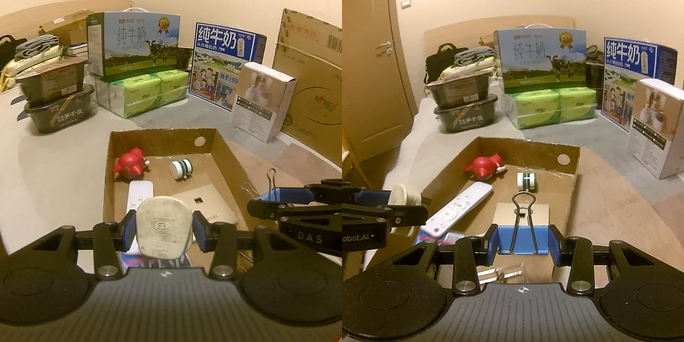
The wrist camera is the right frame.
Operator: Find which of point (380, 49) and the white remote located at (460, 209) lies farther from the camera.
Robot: point (380, 49)
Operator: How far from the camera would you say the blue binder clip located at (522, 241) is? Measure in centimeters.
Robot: 12.7
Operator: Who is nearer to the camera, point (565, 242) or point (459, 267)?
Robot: point (459, 267)
